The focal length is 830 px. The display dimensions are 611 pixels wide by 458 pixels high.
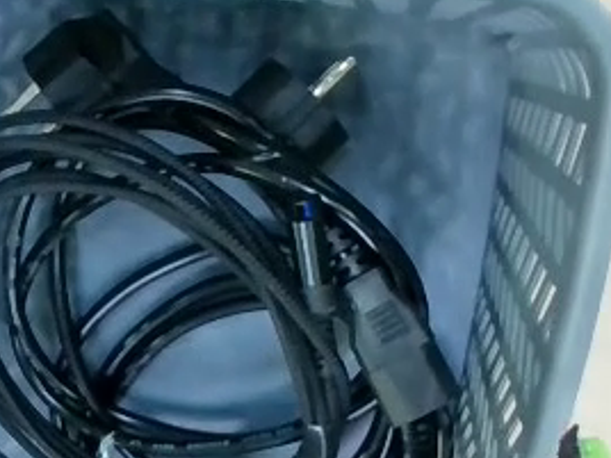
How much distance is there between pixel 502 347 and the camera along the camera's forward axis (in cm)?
23.7

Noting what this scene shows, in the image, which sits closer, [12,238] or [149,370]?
[12,238]

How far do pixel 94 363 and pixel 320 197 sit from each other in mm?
137

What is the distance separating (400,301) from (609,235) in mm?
81

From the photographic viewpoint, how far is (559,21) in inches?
6.47

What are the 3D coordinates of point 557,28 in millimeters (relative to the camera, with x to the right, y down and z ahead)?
(56, -44, 174)

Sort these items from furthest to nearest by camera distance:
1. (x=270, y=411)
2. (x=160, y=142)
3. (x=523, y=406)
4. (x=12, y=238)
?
(x=270, y=411) → (x=12, y=238) → (x=160, y=142) → (x=523, y=406)

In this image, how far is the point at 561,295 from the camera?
0.585ft

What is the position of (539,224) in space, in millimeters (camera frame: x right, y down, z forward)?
(61, -1, 211)

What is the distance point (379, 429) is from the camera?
291 millimetres

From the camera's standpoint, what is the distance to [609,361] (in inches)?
11.95

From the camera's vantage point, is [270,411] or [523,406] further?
[270,411]

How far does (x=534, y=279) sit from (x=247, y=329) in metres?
0.138

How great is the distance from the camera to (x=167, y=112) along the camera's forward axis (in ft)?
0.854

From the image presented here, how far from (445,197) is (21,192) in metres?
0.145

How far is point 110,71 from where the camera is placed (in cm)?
26.3

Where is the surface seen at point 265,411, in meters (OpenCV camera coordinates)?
(-0.015, 0.072, 0.324)

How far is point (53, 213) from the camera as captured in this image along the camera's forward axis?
0.993 ft

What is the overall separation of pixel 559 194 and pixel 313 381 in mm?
102

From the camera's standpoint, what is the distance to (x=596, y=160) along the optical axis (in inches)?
6.46

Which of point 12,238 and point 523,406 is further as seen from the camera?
point 12,238

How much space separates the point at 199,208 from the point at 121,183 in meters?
0.027

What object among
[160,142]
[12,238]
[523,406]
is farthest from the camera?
[12,238]
